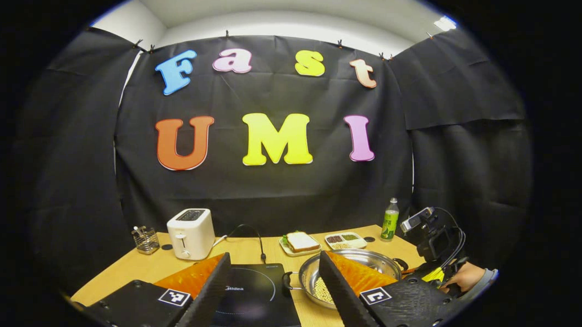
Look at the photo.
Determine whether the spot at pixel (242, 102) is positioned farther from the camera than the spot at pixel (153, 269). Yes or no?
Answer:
Yes
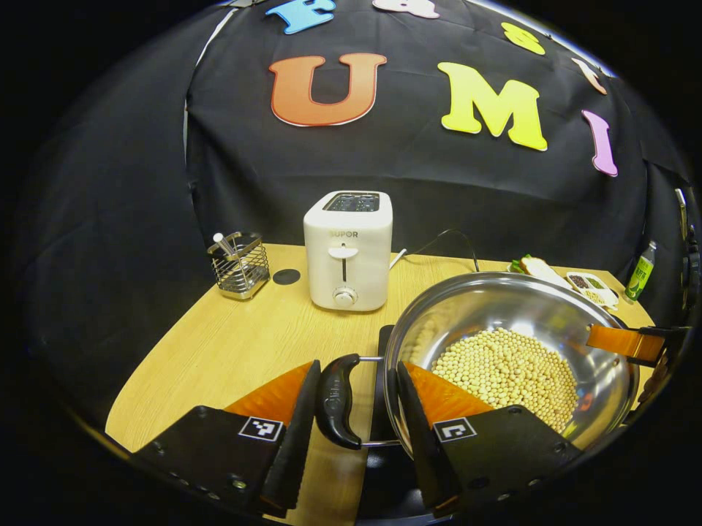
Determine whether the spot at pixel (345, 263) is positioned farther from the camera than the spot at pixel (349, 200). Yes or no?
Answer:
No
